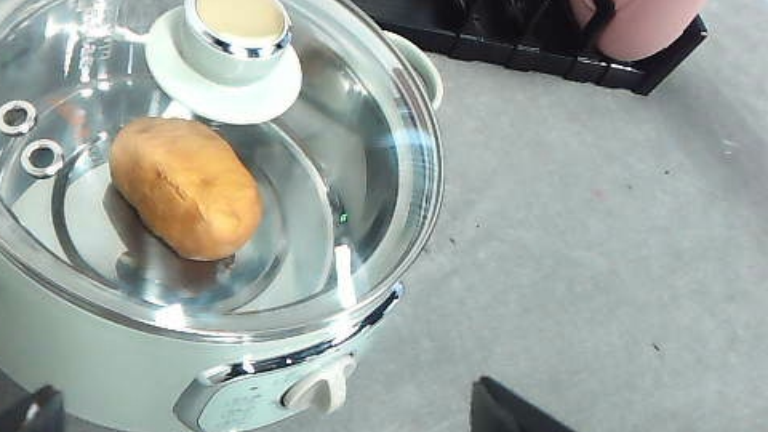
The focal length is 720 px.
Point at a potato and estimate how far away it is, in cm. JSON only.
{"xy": [178, 172], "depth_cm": 37.1}
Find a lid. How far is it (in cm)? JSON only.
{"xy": [39, 71], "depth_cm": 38.2}
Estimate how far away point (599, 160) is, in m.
0.632
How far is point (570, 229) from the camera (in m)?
0.576
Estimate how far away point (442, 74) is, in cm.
63.7
